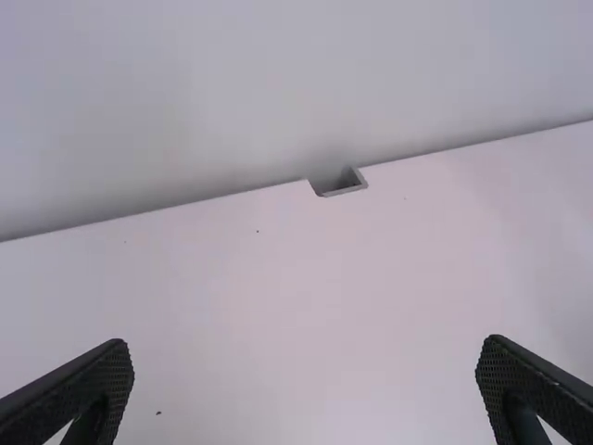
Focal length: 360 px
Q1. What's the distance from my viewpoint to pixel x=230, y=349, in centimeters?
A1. 29.0 centimeters

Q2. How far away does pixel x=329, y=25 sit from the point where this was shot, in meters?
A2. 0.307 meters

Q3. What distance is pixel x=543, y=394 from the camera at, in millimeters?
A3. 70 millimeters

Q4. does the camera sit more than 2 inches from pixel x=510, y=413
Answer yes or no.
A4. yes

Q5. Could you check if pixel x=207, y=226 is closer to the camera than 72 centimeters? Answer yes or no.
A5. yes

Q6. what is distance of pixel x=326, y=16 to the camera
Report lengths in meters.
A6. 0.299 meters

